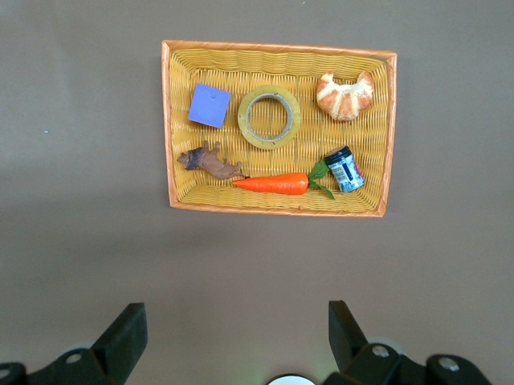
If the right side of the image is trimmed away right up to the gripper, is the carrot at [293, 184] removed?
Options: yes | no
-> yes
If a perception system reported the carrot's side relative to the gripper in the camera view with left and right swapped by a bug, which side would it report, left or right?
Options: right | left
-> left
